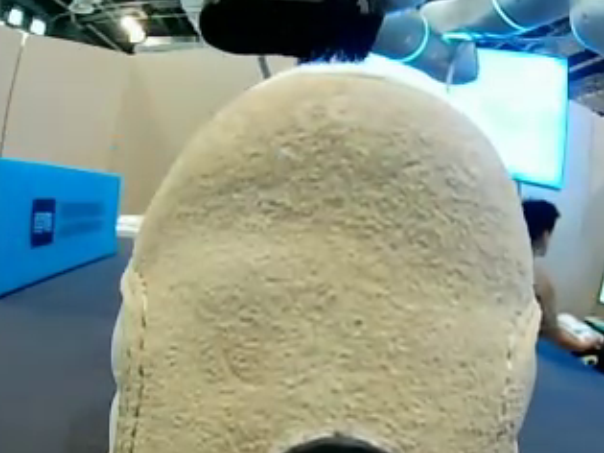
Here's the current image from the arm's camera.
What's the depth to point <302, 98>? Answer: 7.2 centimeters
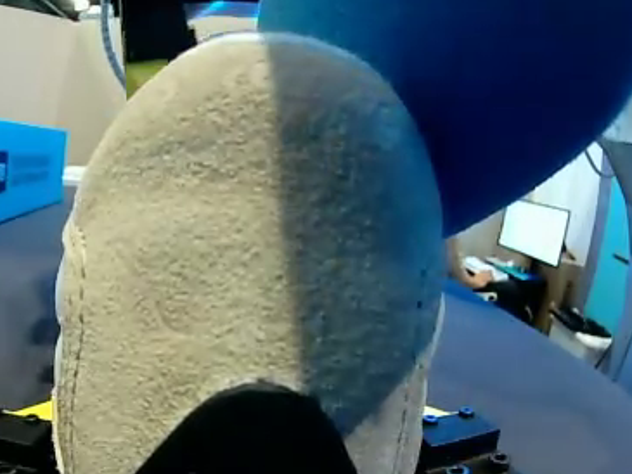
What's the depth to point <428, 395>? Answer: 20.1 centimeters
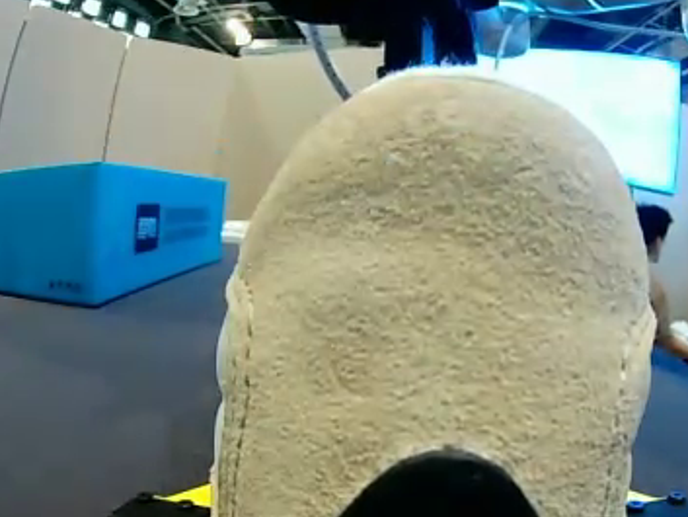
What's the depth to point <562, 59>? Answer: 162.0 centimeters
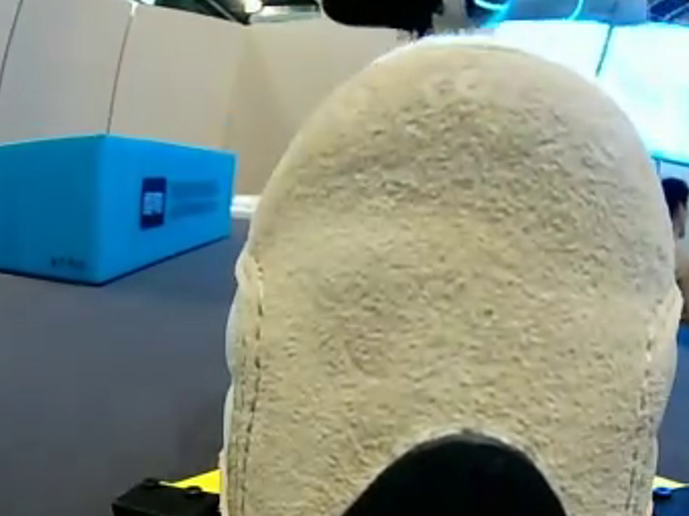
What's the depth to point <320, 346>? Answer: 6.4 centimeters
